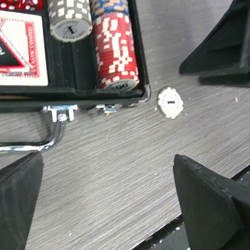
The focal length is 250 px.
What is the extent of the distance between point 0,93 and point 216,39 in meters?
0.21

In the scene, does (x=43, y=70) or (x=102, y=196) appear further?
(x=102, y=196)

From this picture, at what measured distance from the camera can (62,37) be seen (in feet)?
0.81

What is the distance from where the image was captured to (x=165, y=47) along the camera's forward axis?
33.8 centimetres

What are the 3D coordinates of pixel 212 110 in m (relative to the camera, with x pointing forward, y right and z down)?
(0.365, 0.123, -0.020)

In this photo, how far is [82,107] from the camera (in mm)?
232

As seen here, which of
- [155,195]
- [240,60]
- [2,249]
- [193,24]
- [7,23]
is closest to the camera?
[2,249]

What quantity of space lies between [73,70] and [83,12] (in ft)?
0.18

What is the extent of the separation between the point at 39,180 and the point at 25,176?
0.03m

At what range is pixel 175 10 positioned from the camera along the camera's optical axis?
1.180ft

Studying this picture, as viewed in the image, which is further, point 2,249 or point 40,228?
point 40,228

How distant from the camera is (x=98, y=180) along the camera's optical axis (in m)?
0.26

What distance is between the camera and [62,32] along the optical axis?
0.24m

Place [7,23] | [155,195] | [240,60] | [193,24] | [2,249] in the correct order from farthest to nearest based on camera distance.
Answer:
[193,24], [155,195], [240,60], [7,23], [2,249]

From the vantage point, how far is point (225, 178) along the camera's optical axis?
103mm

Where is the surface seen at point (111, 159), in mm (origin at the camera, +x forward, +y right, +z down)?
(270, -15, 36)

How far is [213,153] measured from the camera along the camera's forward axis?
0.35 metres

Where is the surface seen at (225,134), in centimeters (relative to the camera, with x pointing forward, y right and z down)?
(37.0, 14.2, 1.3)

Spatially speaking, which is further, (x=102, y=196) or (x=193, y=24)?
(x=193, y=24)

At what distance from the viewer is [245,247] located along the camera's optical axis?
72mm

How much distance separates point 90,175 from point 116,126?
6.0cm

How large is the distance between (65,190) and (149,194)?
0.10 meters

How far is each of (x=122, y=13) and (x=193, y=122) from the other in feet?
0.55
